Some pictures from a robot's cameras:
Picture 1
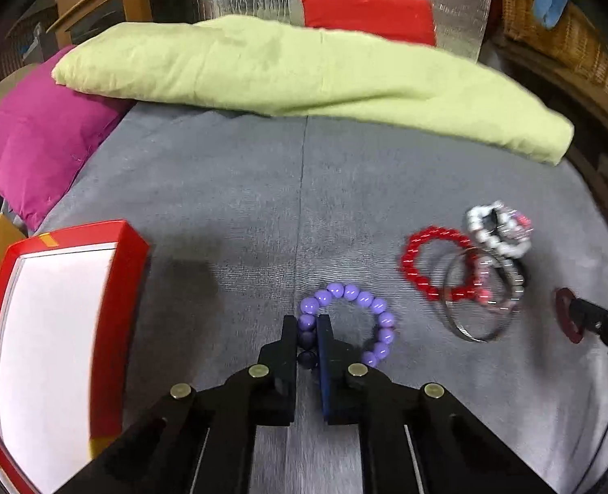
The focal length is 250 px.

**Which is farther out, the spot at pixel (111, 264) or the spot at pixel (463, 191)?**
The spot at pixel (463, 191).

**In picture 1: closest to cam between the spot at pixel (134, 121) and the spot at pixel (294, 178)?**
The spot at pixel (294, 178).

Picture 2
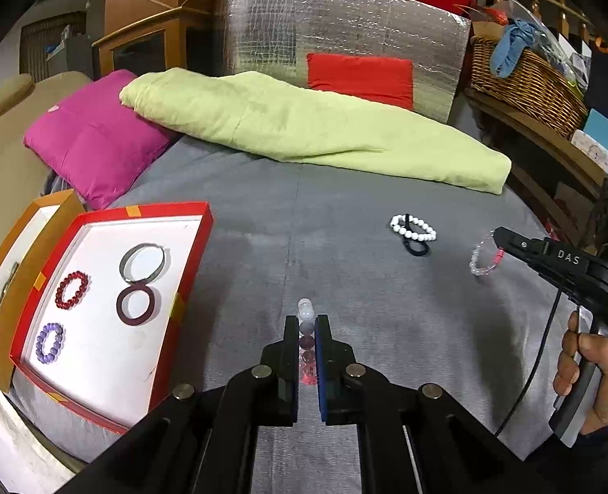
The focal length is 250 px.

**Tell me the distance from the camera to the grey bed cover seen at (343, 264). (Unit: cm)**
28.5 cm.

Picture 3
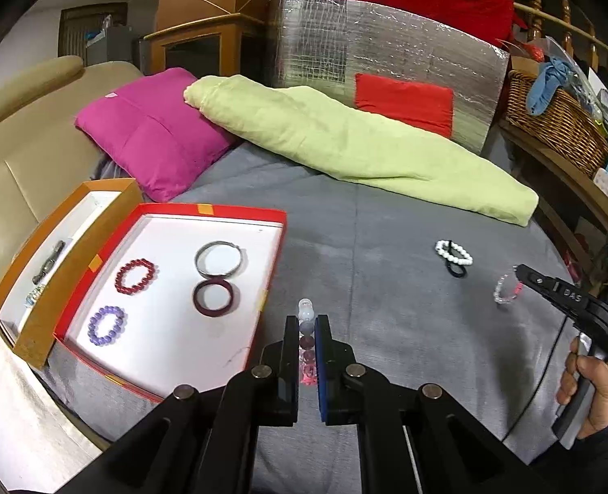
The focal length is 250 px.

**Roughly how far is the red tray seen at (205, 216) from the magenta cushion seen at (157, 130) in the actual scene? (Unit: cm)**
25.2 cm.

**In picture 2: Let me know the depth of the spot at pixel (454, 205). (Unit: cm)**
41.0 cm.

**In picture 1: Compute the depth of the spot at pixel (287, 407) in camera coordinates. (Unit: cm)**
6.6 cm.

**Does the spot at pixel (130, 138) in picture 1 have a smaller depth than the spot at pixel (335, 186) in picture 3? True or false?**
True.

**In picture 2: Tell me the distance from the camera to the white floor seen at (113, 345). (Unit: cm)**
18.3 cm.

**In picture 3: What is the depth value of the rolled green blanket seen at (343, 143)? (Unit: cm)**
48.4 cm.

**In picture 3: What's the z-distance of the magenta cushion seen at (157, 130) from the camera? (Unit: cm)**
40.9 cm.

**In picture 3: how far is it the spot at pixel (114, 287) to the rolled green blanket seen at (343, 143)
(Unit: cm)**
48.7 cm.

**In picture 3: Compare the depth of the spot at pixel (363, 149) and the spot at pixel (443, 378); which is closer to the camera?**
The spot at pixel (443, 378).

